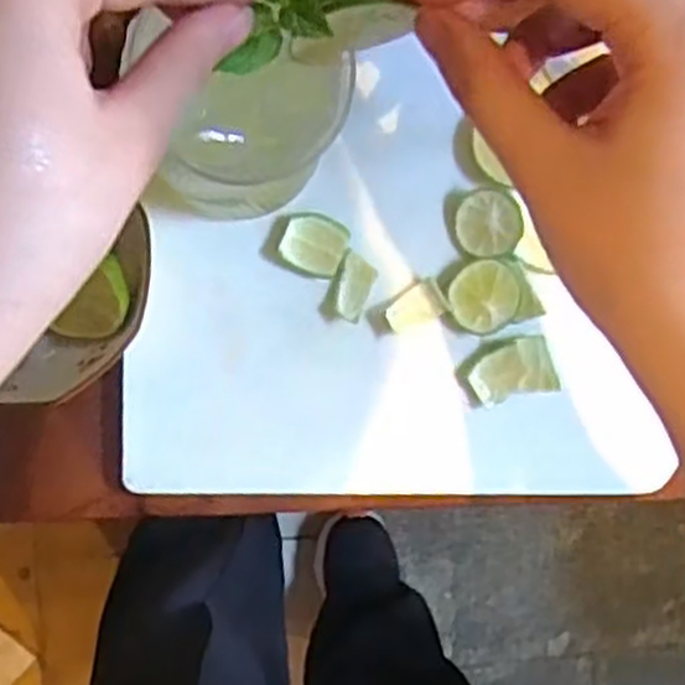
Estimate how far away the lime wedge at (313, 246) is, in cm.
42.1
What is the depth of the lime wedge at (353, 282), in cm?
42.2
